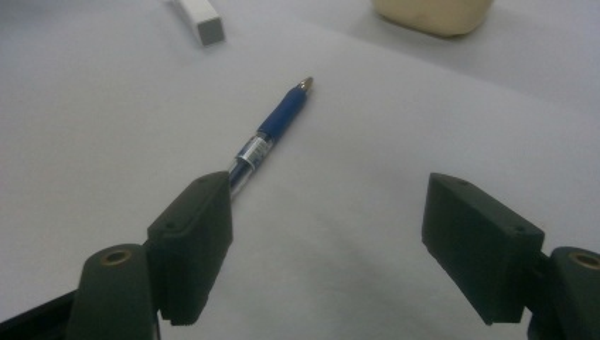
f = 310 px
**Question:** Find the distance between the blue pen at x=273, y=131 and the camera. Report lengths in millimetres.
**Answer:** approx. 165 millimetres

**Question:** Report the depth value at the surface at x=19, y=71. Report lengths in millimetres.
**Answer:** approx. 217 millimetres

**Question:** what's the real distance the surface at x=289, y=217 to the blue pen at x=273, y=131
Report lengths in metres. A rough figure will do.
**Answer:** approx. 0.05 metres

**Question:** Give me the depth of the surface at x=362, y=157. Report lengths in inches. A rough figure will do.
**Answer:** approx. 6 inches

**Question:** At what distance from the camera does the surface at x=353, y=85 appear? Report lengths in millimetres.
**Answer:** approx. 199 millimetres

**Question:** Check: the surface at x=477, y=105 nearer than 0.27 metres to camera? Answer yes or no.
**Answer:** yes

